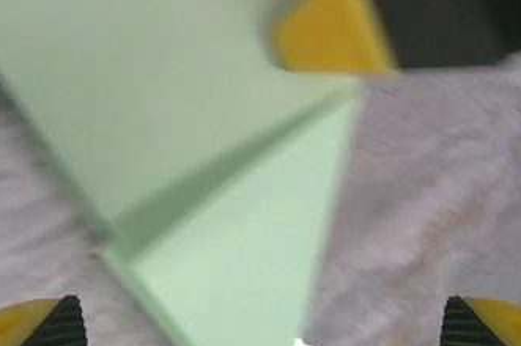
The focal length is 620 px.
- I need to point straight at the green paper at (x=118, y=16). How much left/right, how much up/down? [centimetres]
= 4 to the left and 1 up
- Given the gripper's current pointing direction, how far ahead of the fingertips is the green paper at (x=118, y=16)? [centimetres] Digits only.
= 11
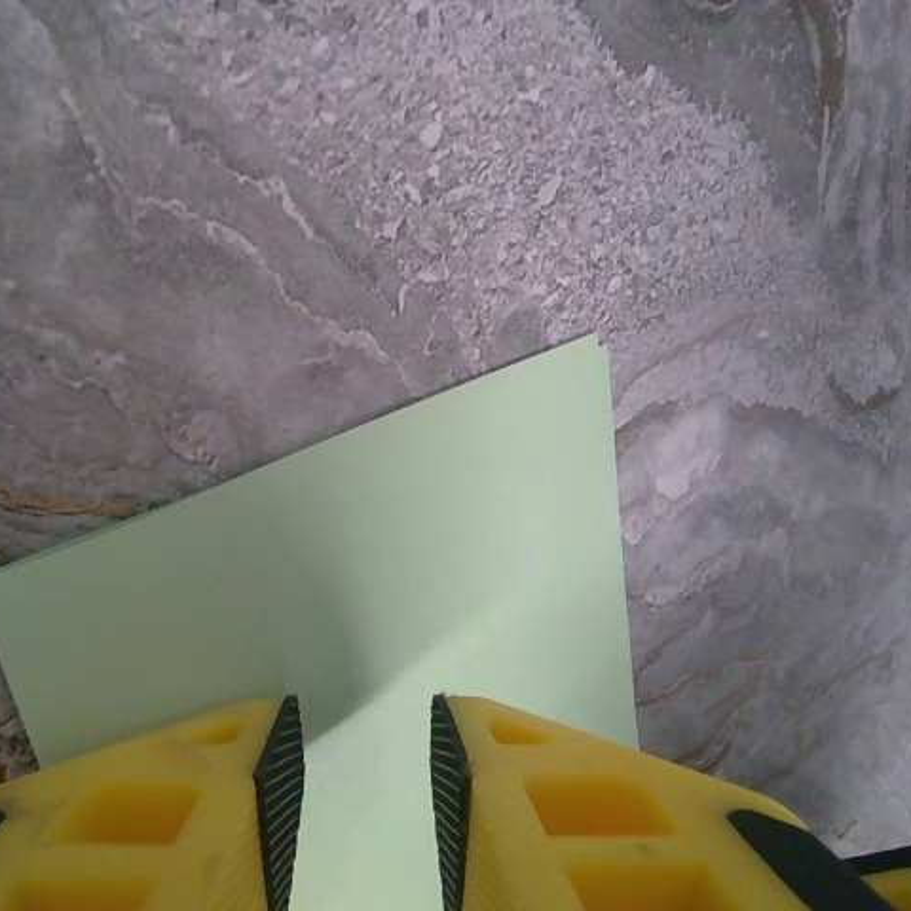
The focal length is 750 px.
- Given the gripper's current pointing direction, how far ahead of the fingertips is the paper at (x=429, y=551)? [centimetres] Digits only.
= 2
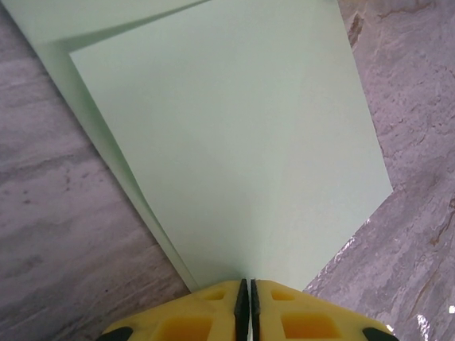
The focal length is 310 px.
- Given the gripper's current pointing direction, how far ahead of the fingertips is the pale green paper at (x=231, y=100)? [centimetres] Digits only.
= 2
